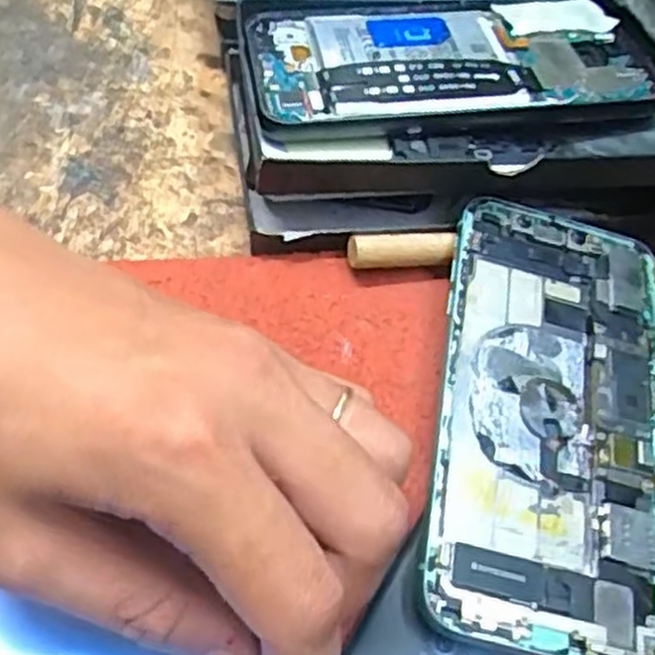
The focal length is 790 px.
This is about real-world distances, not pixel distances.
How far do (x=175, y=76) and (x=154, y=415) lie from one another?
0.207 metres

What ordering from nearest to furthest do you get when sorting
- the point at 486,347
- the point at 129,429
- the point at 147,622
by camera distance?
1. the point at 129,429
2. the point at 147,622
3. the point at 486,347

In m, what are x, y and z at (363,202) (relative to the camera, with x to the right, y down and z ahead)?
(0.014, -0.048, 0.302)

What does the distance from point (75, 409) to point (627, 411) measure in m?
0.172

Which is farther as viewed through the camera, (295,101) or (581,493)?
(295,101)

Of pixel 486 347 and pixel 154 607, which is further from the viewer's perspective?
pixel 486 347

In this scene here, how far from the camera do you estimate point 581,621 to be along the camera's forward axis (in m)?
0.222

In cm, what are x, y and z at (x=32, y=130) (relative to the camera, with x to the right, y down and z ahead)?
(-11.7, -7.8, 30.5)

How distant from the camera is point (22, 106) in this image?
0.311 meters

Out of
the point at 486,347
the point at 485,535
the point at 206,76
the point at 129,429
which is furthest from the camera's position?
the point at 206,76

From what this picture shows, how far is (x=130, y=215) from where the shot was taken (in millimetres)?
291

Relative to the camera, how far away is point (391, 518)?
0.624 ft

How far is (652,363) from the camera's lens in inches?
10.45

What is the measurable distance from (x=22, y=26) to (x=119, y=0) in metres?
0.046

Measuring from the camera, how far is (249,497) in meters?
0.172

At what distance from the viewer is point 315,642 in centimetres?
17.6

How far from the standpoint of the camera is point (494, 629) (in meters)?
0.217

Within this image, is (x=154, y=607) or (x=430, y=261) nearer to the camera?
(x=154, y=607)

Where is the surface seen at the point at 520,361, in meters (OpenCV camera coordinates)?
(0.064, 0.011, 0.262)

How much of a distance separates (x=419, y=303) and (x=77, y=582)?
0.147m

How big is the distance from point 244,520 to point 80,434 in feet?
0.131

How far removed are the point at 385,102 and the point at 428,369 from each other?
99mm

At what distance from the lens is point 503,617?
0.219 meters
